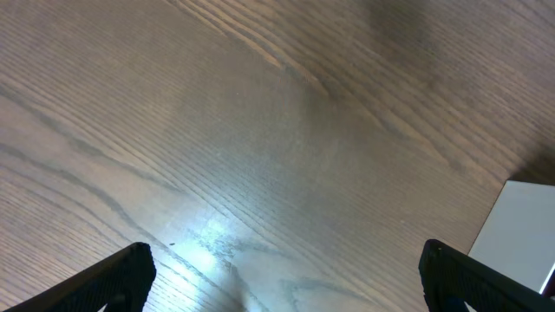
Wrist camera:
Which one's nearer, the spot at <365, 24> or the spot at <526, 258>?
Of the spot at <526, 258> and the spot at <365, 24>, the one nearer the lens is the spot at <526, 258>.

what depth is the spot at <24, 22> at
(in cm) Round it.
The distance from the camera to the spot at <24, 22> is 32 cm.

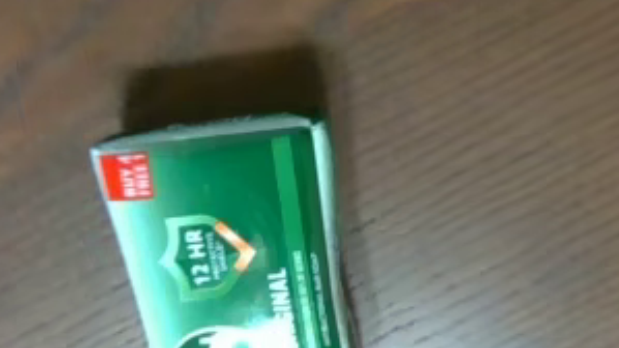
what depth is the spot at <77, 17> at
(in cm) Round it.
The distance from the camera to the spot at <77, 17> is 18 cm.

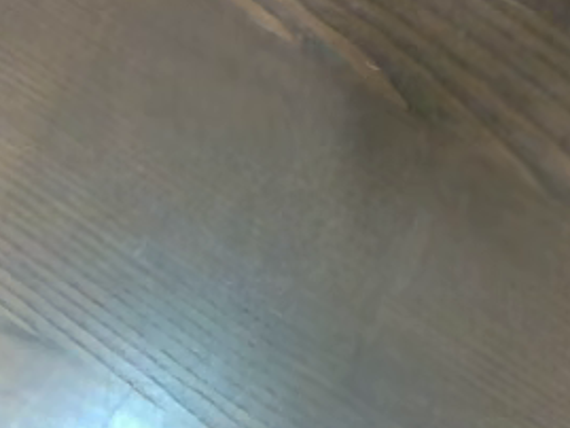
what depth is the spot at <64, 26> at
(in cm) Round it.
The distance from the camera to the spot at <64, 26> is 33 cm.

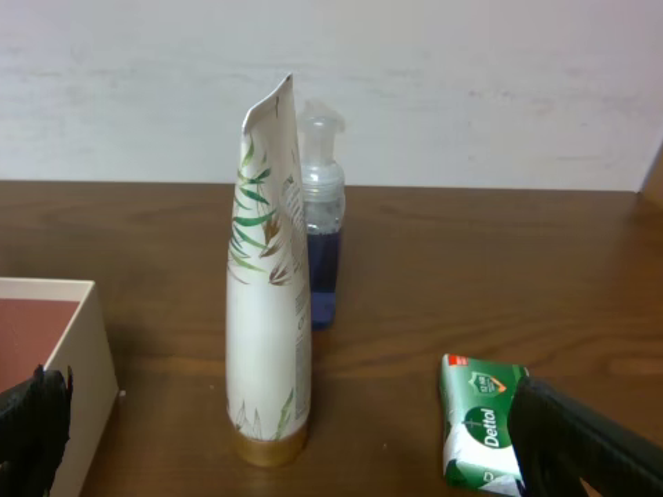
what depth is the spot at <29, 119> at
(in cm) Round it.
The distance from the camera to the spot at <29, 119> is 52 cm.

